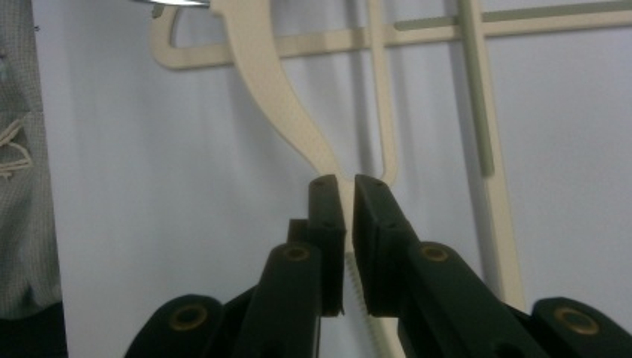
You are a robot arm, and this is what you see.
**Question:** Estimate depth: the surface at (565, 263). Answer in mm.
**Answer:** approx. 163 mm

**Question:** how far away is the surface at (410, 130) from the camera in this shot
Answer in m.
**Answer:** approx. 0.173 m

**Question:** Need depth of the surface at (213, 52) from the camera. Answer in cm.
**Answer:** approx. 18.1 cm

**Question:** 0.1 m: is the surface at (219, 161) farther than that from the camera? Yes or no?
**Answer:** yes

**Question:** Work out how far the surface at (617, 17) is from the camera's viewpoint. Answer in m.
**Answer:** approx. 0.170 m

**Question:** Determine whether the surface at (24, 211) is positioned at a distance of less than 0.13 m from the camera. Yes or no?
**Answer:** no

